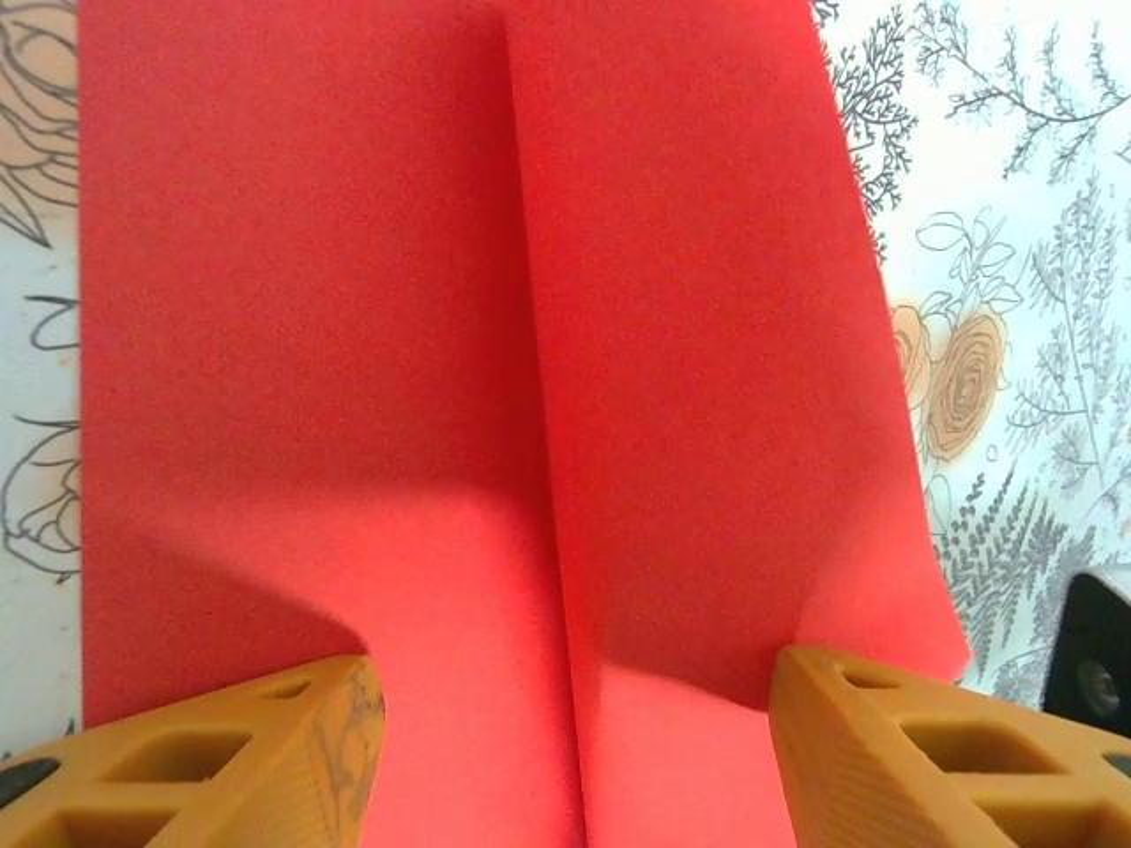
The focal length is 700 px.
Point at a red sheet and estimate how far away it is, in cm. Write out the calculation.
Position in the image: (315, 423)
Edges: (83, 424), (905, 424)
Apparent size = 905 - 83 = 822 px
Physical size ~ 9.6 cm
Depth = focal length * physical size / apparent size = 700 * 9.6 / 822 = 8.2 cm
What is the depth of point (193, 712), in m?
0.074
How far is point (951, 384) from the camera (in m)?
0.173
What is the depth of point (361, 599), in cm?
8.8
